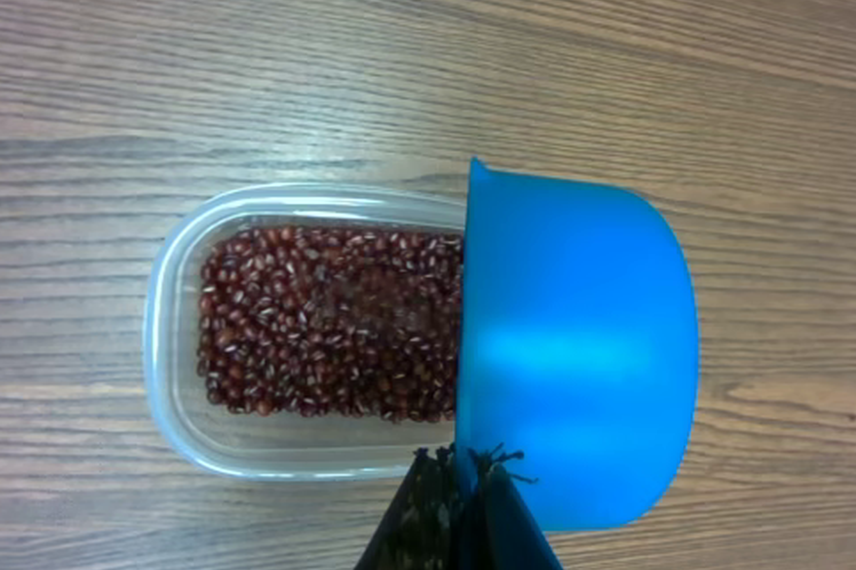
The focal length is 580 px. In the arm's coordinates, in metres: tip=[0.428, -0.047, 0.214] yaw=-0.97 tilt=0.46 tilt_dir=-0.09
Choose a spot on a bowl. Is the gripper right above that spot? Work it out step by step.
Bowl: at (283, 448)
Spot straight below the gripper: (355, 323)
Error right in the image ≈ -0.034 m
Error up in the image ≈ -0.053 m
Image right, in the arm's axes = (cos(yaw), sin(yaw)) = (cos(-0.97), sin(-0.97)) = (0.565, -0.825)
Image up, in the arm's axes = (-sin(yaw), cos(yaw)) = (0.825, 0.565)
Move = error right × image right + error up × image up = -0.034 × (0.565, -0.825) + (-0.053) × (0.825, 0.565) = (-0.063, -0.002) m
Goal = tip + move = (0.428, -0.047) + (-0.063, -0.002) = (0.365, -0.049) m
Length of the move = √((-0.063)² + (-0.002)²) = 0.063 m
Lined up (within 0.02 m)? 0.063 ≥ 0.02, so no
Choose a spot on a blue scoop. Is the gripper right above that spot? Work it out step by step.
Blue scoop: at (578, 377)
Spot straight below the gripper: (355, 323)
Error right in the image ≈ 0.019 m
Error up in the image ≈ 0.017 m (as if seen from straight overhead; perspective puts the point's pixel below the landing spot)
Image right, in the arm's axes = (cos(yaw), sin(yaw)) = (cos(-0.97), sin(-0.97)) = (0.565, -0.825)
Image up, in the arm's axes = (-sin(yaw), cos(yaw)) = (0.825, 0.565)
Move = error right × image right + error up × image up = 0.019 × (0.565, -0.825) + 0.017 × (0.825, 0.565) = (0.025, -0.006) m
Goal = tip + move = (0.428, -0.047) + (0.025, -0.006) = (0.453, -0.053) m
Length of the move = √(0.025² + (-0.006)²) = 0.026 m
Lined up (within 0.02 m)? 0.026 ≥ 0.02, so no
